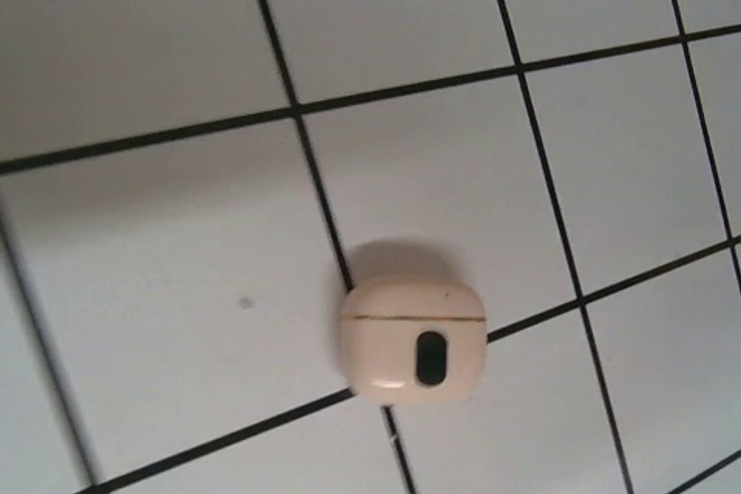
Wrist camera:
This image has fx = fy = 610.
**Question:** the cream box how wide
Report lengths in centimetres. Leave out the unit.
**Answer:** 5.3

